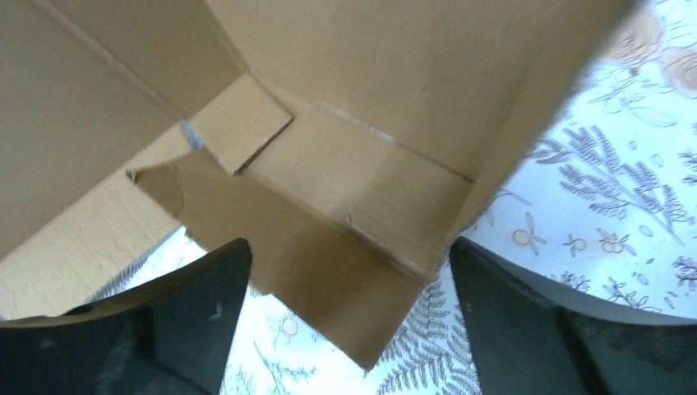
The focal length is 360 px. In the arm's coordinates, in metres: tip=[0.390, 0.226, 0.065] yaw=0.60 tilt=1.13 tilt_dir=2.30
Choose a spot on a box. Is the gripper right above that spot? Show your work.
Box: pixel (369, 107)
Spot straight below the gripper: (375, 256)
Error right in the picture ≈ 0.002 m
Error up in the picture ≈ 0.081 m
Picture right, in the arm's axes = (cos(yaw), sin(yaw)) = (cos(0.60), sin(0.60)) = (0.825, 0.565)
Picture up, in the arm's axes = (-sin(yaw), cos(yaw)) = (-0.565, 0.825)
Move = error right · picture right + error up · picture up = 0.002 · (0.825, 0.565) + 0.081 · (-0.565, 0.825) = (-0.044, 0.068) m
Target = tip + move = (0.390, 0.226) + (-0.044, 0.068) = (0.346, 0.294) m
Length of the move = √((-0.044)² + 0.068²) = 0.081 m
Lined up (within 0.02 m)? 0.081 ≥ 0.02, so no
